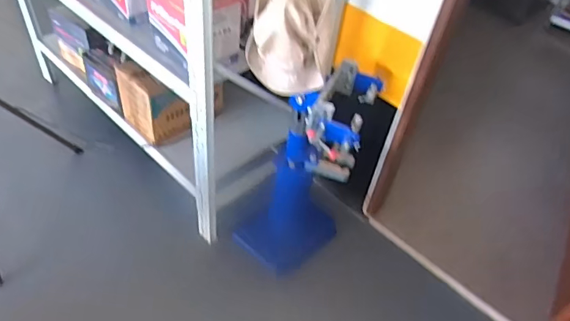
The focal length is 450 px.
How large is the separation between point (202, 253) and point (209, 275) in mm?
97

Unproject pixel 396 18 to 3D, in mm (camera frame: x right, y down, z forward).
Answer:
(361, -460, 1540)

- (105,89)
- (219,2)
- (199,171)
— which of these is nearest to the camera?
(219,2)

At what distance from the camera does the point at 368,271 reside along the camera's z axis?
183.8cm

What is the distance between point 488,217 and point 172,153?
148.7cm

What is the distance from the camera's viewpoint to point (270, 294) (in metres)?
1.805

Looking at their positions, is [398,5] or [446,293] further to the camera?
[446,293]

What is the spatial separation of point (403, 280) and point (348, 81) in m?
0.848

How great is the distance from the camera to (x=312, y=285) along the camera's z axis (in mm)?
1803

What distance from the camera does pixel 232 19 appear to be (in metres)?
1.435

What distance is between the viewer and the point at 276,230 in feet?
5.646

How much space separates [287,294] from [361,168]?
60.7 cm

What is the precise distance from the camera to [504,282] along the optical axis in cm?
201.5

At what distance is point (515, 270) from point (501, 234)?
0.566 ft

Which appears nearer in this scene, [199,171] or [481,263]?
[199,171]

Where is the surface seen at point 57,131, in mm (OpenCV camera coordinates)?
(-1088, -137, 2110)

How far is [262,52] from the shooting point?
3.948 feet

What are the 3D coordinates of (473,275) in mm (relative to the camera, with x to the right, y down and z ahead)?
(873, 542, 2131)

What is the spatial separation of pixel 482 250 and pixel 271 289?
3.365 feet

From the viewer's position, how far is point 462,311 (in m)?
1.730

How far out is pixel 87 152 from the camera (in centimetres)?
218.2

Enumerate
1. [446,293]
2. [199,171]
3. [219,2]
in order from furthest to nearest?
[446,293], [199,171], [219,2]

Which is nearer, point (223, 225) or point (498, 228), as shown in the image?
point (223, 225)
